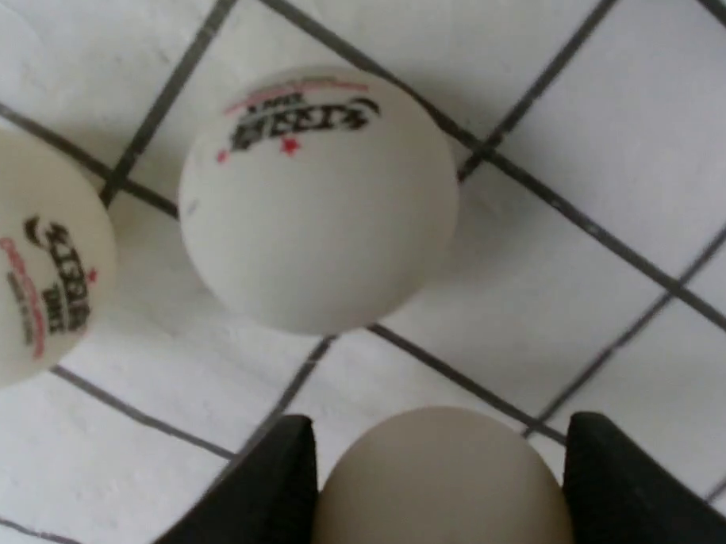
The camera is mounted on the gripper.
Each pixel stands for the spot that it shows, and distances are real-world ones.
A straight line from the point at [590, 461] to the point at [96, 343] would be nine centimetres long.
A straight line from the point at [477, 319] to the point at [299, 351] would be three centimetres long.
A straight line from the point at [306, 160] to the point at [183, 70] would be four centimetres long.
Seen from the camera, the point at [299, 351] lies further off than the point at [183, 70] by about two centimetres.
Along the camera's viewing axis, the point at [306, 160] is nine centimetres out.
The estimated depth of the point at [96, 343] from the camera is fourteen centimetres.
